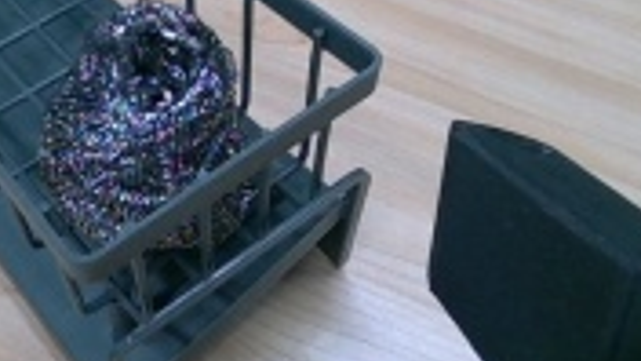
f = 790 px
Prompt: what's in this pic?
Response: A shiny, multicolored scouring ball sits in a dark gray rack on a light wood-look surface, with a black blocky part at the right edge.

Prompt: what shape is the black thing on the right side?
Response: It's blocky, with flat faces and straight edges.

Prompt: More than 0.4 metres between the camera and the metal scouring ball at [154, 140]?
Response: No.

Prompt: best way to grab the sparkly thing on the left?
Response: Squeeze gently from above, clear of the rails

